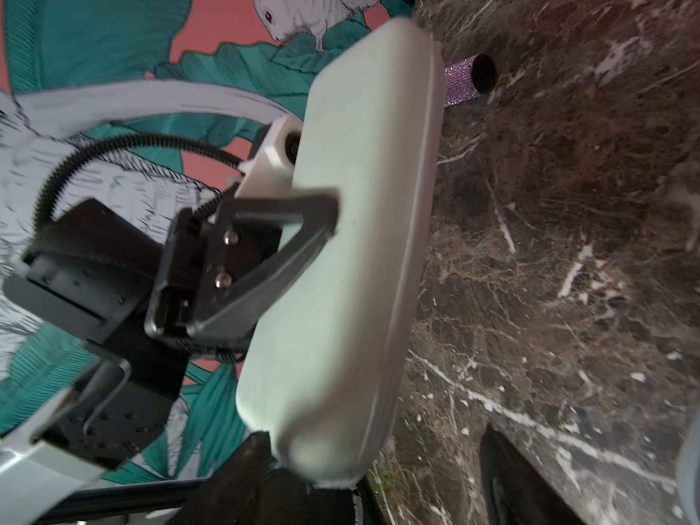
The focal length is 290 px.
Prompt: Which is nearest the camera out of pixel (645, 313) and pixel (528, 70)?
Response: pixel (645, 313)

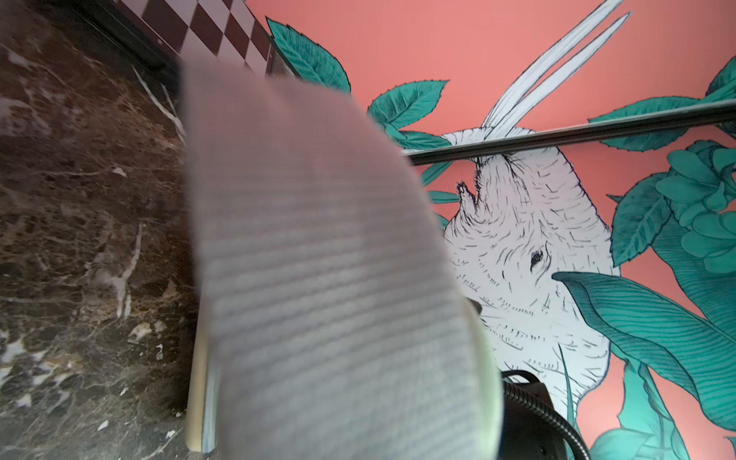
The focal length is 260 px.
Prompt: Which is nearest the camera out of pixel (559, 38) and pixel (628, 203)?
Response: pixel (559, 38)

